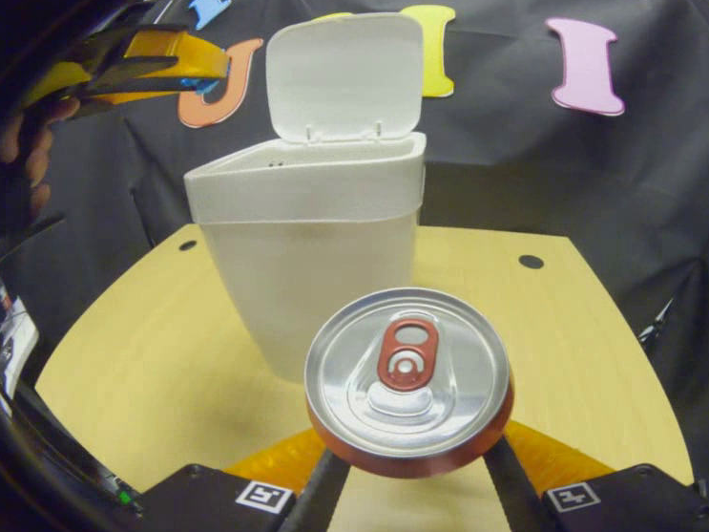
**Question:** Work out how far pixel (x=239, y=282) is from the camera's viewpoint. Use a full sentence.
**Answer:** The distance between the camera and pixel (x=239, y=282) comes out to 27.4 centimeters.

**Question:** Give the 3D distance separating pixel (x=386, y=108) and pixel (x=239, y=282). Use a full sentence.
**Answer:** The distance of pixel (x=386, y=108) from pixel (x=239, y=282) is about 26.7 centimeters.

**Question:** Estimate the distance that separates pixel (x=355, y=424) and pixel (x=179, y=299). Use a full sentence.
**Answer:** The direct distance between pixel (x=355, y=424) and pixel (x=179, y=299) works out to 58.5 centimeters.

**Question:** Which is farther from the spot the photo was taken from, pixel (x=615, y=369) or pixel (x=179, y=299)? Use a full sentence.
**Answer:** In terms of distance to the camera, between pixel (x=615, y=369) and pixel (x=179, y=299) the larger belongs to pixel (x=179, y=299).

